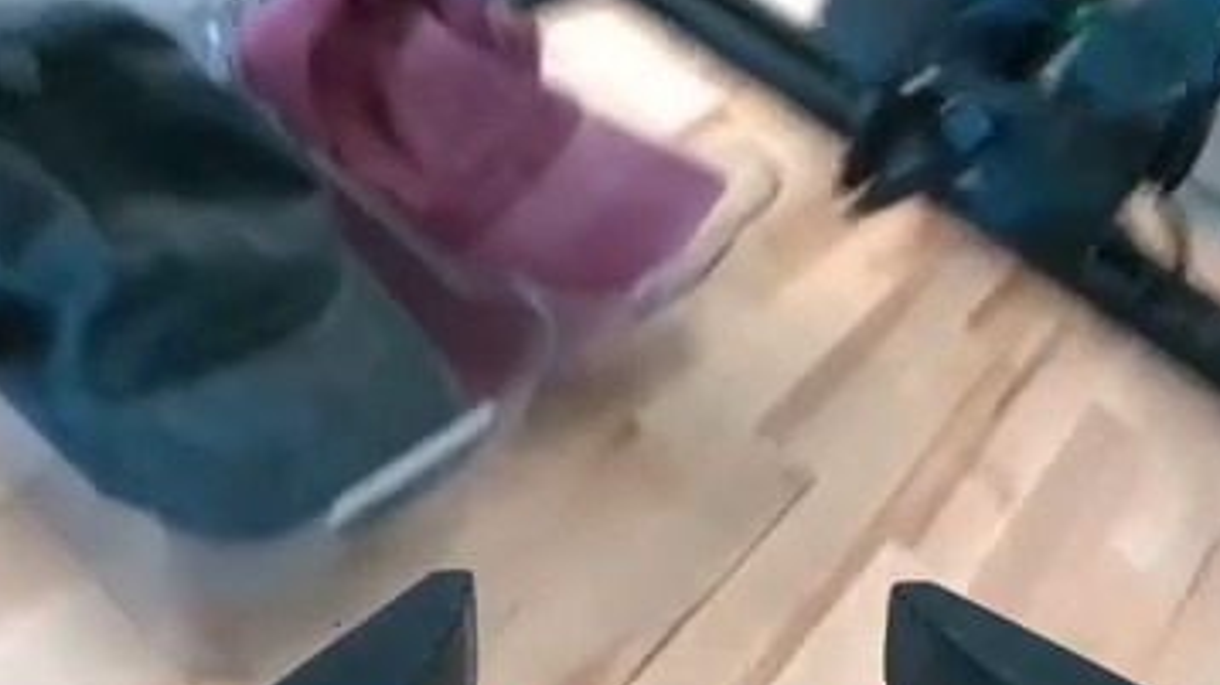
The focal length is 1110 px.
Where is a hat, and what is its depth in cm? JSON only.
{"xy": [83, 202], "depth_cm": 36.0}
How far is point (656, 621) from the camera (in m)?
0.472
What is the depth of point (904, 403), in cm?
60.2
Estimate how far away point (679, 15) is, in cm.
78.1
